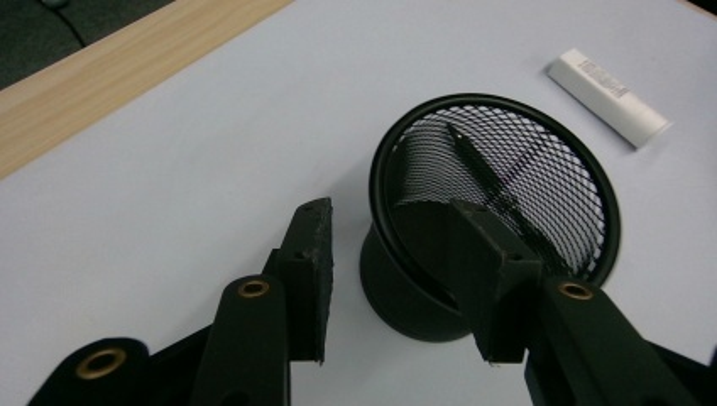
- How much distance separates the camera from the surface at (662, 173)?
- 0.260 metres
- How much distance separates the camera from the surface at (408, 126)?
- 0.144 metres
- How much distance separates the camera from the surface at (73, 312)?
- 0.198 metres
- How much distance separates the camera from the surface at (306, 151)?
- 0.250 metres
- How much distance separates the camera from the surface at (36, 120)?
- 0.274 metres
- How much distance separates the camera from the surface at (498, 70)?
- 0.293 metres
